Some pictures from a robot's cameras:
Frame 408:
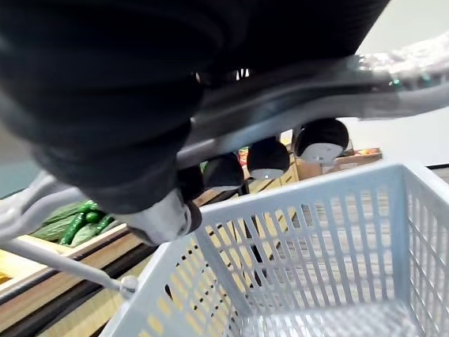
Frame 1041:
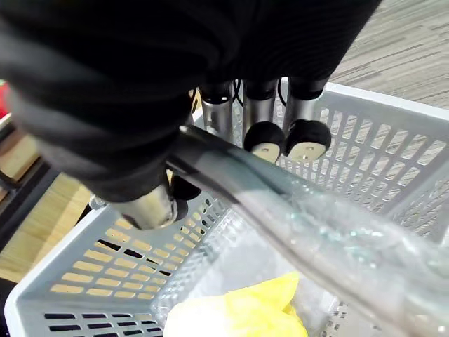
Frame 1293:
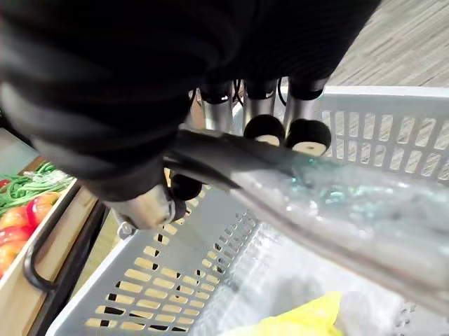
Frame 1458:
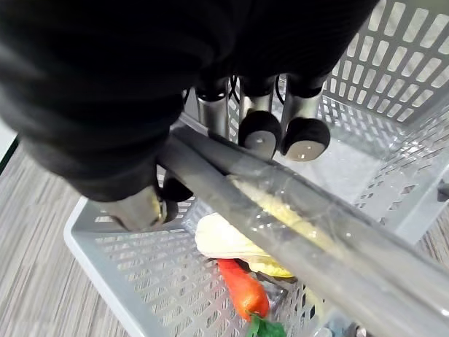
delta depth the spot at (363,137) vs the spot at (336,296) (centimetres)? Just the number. 28.0
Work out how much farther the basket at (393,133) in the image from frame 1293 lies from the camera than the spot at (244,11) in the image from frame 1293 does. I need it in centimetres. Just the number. 15.2
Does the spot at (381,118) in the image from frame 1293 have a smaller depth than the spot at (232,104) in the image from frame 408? No.
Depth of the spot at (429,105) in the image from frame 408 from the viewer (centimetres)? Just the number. 7.0
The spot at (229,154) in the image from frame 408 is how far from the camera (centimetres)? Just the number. 10.3
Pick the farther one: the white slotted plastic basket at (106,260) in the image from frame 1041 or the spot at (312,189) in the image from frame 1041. white slotted plastic basket at (106,260) in the image from frame 1041
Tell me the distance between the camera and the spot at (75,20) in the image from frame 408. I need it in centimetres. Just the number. 3.9
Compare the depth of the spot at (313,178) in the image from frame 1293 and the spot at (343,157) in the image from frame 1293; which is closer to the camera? spot at (313,178) in the image from frame 1293
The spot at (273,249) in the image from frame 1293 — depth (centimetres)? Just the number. 31.6
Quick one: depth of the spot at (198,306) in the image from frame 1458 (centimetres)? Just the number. 26.0
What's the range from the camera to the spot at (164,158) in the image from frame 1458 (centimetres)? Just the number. 8.9
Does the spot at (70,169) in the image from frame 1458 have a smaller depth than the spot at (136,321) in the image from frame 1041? Yes.
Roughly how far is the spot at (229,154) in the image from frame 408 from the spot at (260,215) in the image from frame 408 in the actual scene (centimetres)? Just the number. 21.7
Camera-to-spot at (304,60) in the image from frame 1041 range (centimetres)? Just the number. 7.6
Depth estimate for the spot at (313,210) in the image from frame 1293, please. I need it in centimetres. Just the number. 6.7
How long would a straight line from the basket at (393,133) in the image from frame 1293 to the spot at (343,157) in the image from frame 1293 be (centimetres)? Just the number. 5.8
